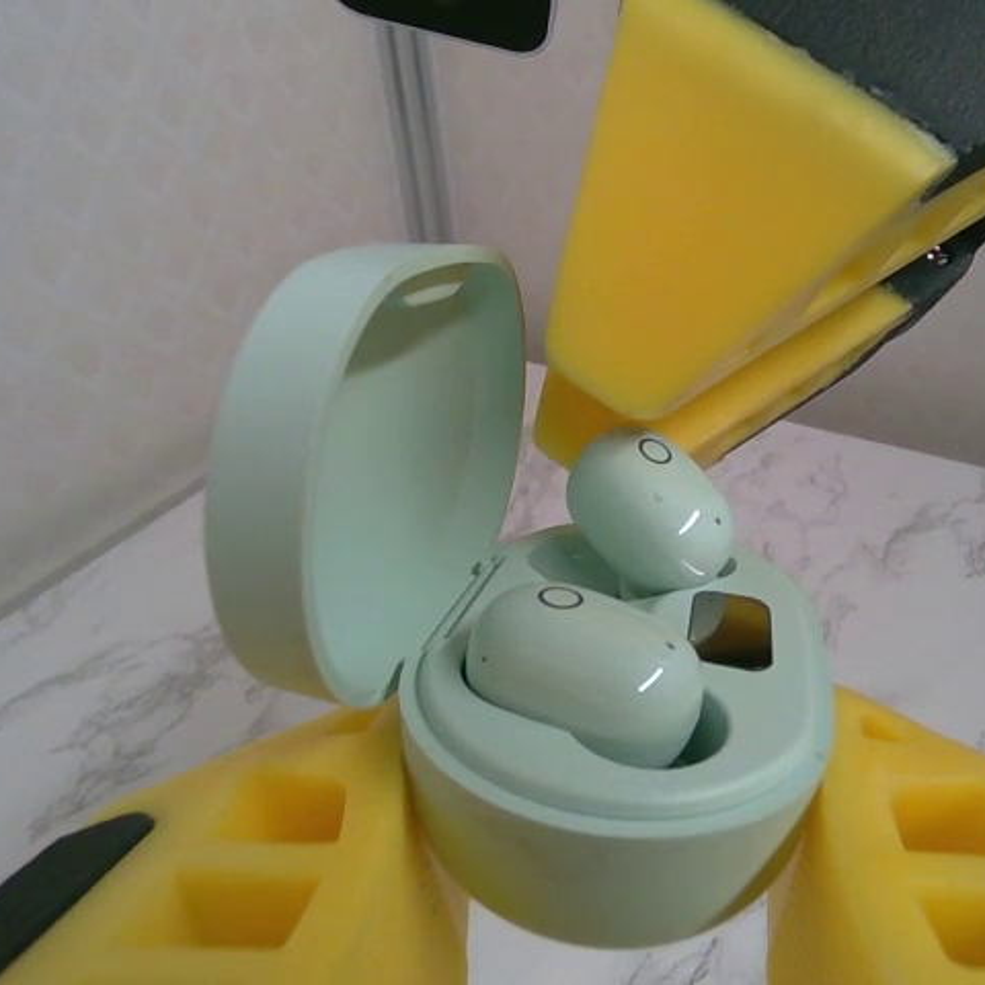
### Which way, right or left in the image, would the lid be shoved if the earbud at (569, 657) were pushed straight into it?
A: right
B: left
B

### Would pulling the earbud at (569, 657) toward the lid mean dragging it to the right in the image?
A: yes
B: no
B

